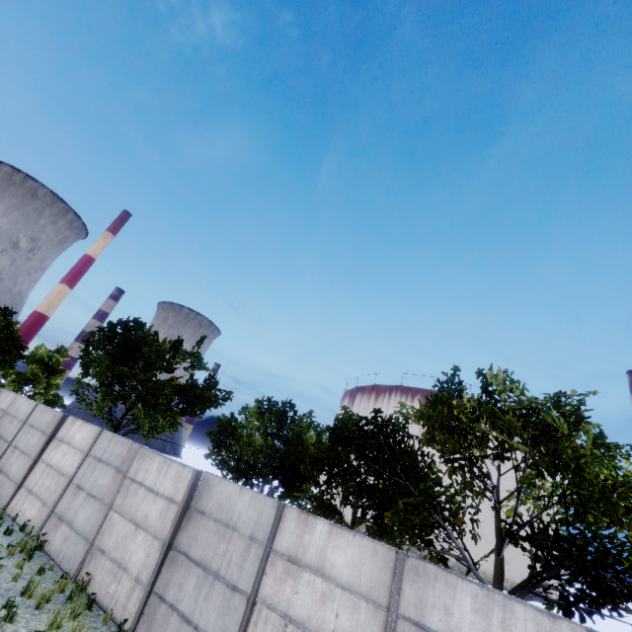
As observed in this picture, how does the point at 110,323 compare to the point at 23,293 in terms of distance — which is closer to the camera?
the point at 110,323

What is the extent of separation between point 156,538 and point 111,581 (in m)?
1.63

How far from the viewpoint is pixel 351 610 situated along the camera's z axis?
19.7 ft

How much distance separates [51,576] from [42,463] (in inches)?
207

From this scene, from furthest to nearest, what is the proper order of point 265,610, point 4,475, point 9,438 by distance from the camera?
1. point 9,438
2. point 4,475
3. point 265,610

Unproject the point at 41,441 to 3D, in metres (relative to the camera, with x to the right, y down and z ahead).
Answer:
(-11.50, 5.28, 13.26)

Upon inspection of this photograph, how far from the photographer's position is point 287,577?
6770mm

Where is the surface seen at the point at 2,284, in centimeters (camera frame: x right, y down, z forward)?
(-6685, -663, 6738)

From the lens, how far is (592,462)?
773 centimetres

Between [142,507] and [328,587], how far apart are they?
19.7 feet

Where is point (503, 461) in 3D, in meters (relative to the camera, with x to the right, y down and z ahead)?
(4.87, 3.79, 8.23)

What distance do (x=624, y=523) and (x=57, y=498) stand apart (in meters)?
16.3

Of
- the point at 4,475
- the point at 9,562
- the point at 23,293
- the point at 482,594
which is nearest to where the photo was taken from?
the point at 482,594

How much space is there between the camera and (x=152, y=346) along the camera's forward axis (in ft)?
58.3

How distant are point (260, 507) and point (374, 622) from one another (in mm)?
3345

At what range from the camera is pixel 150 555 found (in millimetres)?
8297

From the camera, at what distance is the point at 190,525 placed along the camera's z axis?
8.40m

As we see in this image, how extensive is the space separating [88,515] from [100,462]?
1.68m

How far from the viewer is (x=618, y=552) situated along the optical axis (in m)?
6.27

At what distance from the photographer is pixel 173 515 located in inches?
338

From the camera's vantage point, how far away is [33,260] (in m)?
73.1

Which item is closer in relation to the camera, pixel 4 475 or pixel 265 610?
pixel 265 610

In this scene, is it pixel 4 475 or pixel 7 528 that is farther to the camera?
pixel 4 475
